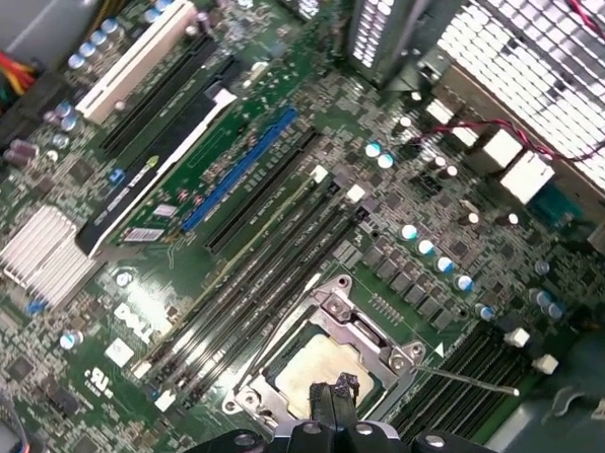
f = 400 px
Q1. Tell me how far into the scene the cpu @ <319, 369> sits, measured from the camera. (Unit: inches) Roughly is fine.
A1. 9 in, roughly.

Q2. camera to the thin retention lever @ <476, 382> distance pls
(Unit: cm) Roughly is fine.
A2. The camera is 22 cm from the thin retention lever @ <476, 382>.

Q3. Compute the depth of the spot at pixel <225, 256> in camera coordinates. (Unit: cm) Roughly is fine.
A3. I'd say 23 cm.

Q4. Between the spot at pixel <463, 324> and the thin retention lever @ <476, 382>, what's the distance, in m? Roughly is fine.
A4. Estimated: 0.03 m.

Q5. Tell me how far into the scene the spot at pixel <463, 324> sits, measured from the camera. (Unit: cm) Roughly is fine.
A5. Around 23 cm.

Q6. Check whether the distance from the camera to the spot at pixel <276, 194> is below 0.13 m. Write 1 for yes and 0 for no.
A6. 0

